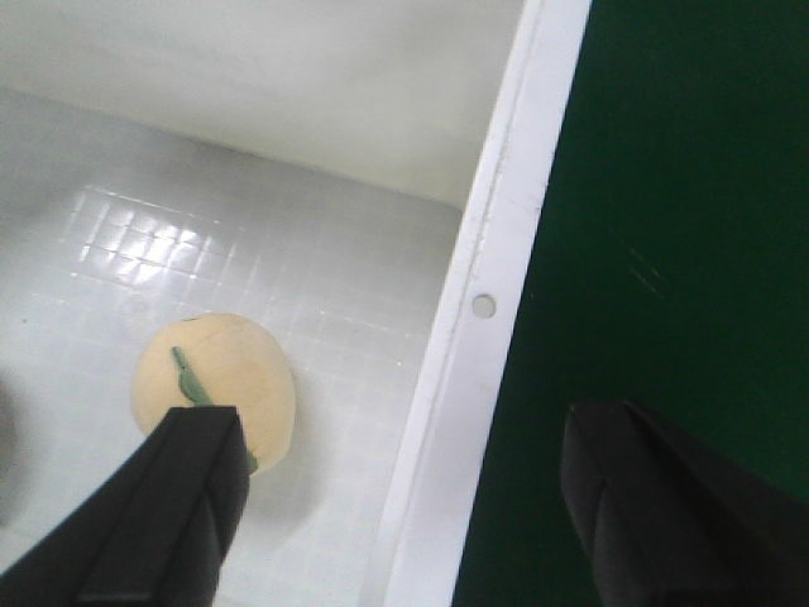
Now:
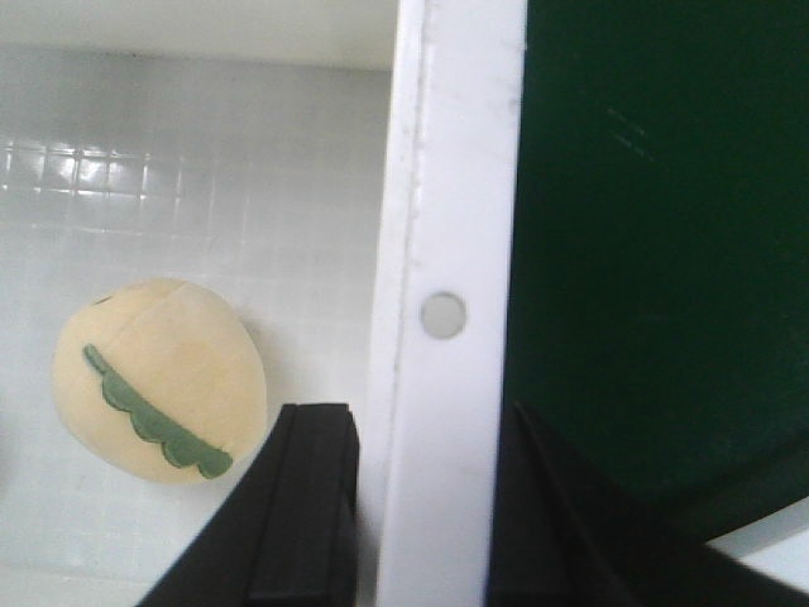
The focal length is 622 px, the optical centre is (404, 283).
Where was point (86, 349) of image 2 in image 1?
[174, 348]
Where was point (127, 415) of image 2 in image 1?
[192, 403]
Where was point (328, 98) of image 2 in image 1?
[394, 197]
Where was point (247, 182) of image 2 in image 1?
[315, 249]
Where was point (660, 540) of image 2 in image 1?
on the gripper
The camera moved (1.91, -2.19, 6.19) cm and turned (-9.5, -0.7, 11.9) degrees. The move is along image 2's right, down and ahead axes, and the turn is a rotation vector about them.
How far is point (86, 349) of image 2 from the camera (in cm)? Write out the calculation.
Same point in image 1: (174, 348)
Lens distortion: small
Corrected for the turn = (174, 348) rotated by (9.5, 0.7, -11.9) degrees = (192, 290)
Parallax in x = 192 - 86 = 106 px
Pixels from centre = 192 - 404 = -212 px
Depth = (focal length * move right - pixels from centre * move ahead) / parallax = (622 * 1.91 - (-212) * 6.19) / 106 = (1188.02 - (-1312.28)) / 106 = 2500.3 / 106 = 23.6 cm
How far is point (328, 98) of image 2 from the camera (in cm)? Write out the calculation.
Same point in image 1: (394, 197)
Lens distortion: small
Corrected for the turn = (394, 197) rotated by (9.5, 0.7, -11.9) degrees = (372, 93)
Parallax in x = 372 - 328 = 44 px
Pixels from centre = 372 - 404 = -32 px
Depth = (focal length * move right - pixels from centre * move ahead) / parallax = (622 * 1.91 - (-32) * 6.19) / 44 = (1188.02 - (-198.08)) / 44 = 1386.1 / 44 = 31.5 cm
